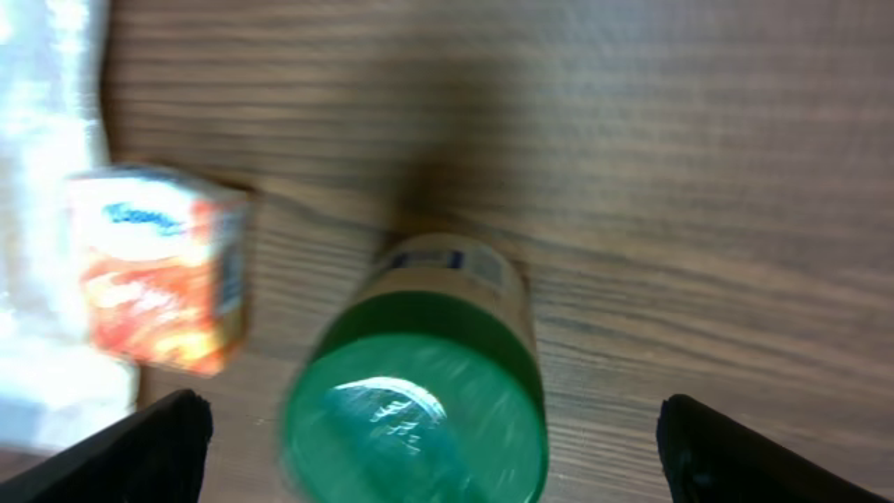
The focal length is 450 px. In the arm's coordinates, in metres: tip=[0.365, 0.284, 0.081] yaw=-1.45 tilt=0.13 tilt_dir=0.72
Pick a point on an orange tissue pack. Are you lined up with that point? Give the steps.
Orange tissue pack: pixel (157, 218)
Where the gripper would land: (443, 406)
Gap right in the picture ≈ -0.103 m
Gap up in the picture ≈ 0.024 m
Picture right, in the arm's axes = (cos(yaw), sin(yaw)) = (cos(-1.45), sin(-1.45)) = (0.121, -0.993)
Picture up, in the arm's axes = (-sin(yaw), cos(yaw)) = (0.993, 0.121)
Move = gap right × picture right + gap up × picture up = -0.103 × (0.121, -0.993) + 0.024 × (0.993, 0.121) = (0.011, 0.105) m
Goal = tip + move = (0.365, 0.284) + (0.011, 0.105) = (0.376, 0.389) m
Length of the move = √(0.011² + 0.105²) = 0.106 m
Lined up (within 0.02 m)? 0.106 ≥ 0.02, so no
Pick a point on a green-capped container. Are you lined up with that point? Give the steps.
Green-capped container: pixel (414, 424)
Where the gripper would land: (443, 406)
Gap right in the picture ≈ -0.006 m
Gap up in the picture ≈ -0.004 m
Picture right, in the arm's axes = (cos(yaw), sin(yaw)) = (cos(-1.45), sin(-1.45)) = (0.121, -0.993)
Picture up, in the arm's axes = (-sin(yaw), cos(yaw)) = (0.993, 0.121)
Move = gap right × picture right + gap up × picture up = -0.006 × (0.121, -0.993) + (-0.004) × (0.993, 0.121) = (-0.005, 0.005) m
Goal = tip + move = (0.365, 0.284) + (-0.005, 0.005) = (0.360, 0.289) m
Length of the move = √((-0.005)² + 0.005²) = 0.007 m
Lined up (within 0.02 m)? 0.007 < 0.02, so yes
